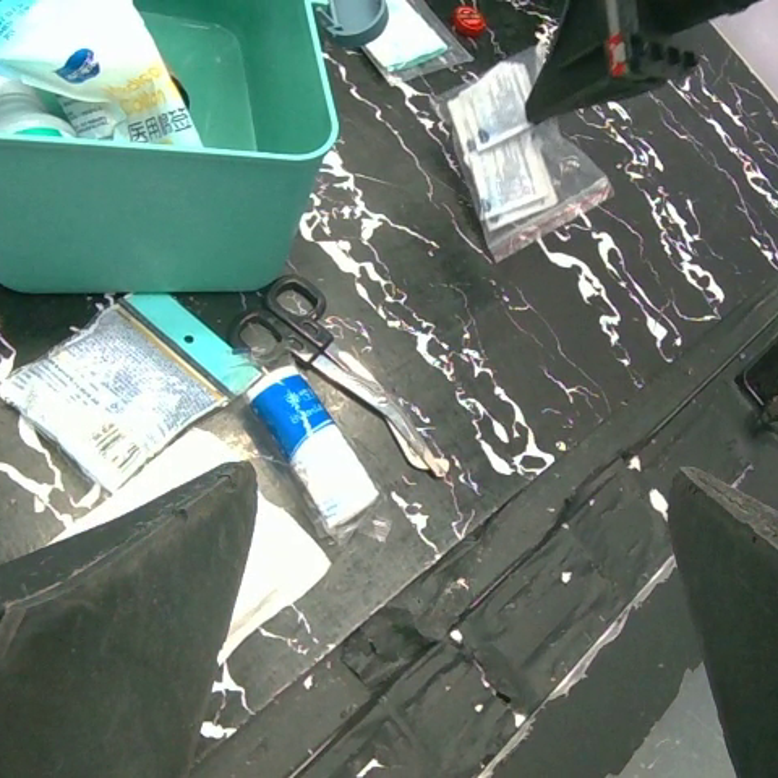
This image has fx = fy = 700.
After a vertical flip (top swapped with bottom), which half of the image would the blue-and-white plastic packet at (75, 47) be in, right or left?
[A] right
[B] left
B

If the camera pans left, will the blue-and-white plastic packet at (75, 47) drift toward the middle of the frame?
[A] no
[B] yes
B

